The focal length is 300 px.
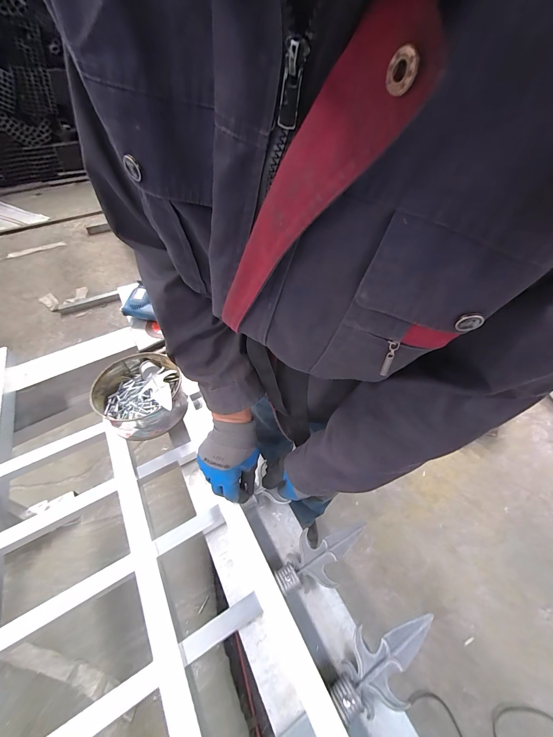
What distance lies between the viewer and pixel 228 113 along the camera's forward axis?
158 millimetres

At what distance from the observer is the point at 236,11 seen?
5.32 inches

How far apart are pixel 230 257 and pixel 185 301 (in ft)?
0.548

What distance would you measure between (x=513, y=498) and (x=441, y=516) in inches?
11.28

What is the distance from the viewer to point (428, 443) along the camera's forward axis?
1.046 feet

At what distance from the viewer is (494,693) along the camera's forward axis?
76.8 centimetres

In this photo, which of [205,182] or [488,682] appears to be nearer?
[205,182]

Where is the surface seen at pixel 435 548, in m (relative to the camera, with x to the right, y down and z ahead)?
(0.548, 0.621, 1.018)

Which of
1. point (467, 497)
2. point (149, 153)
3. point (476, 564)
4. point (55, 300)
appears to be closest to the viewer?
point (149, 153)

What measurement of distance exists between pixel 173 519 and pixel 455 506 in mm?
1046

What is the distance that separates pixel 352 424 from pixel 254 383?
0.143 m

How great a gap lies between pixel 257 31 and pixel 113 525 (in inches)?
54.86

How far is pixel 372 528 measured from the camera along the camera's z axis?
1.062 metres

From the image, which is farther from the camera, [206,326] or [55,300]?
[55,300]

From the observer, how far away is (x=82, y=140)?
26.6cm

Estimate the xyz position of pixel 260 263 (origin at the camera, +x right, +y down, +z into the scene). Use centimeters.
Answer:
(-1.1, -6.8, 19.2)

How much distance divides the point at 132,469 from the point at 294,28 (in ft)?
1.908

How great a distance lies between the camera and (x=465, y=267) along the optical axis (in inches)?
6.38

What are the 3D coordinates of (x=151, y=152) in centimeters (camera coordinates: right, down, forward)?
(-8.2, -14.1, 19.2)

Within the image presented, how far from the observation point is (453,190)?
0.484 feet

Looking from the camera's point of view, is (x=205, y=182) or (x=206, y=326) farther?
(x=206, y=326)

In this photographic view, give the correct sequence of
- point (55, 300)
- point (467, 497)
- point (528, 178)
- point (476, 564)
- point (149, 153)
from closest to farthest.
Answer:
point (528, 178)
point (149, 153)
point (476, 564)
point (467, 497)
point (55, 300)

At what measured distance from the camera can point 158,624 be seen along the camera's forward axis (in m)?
0.390
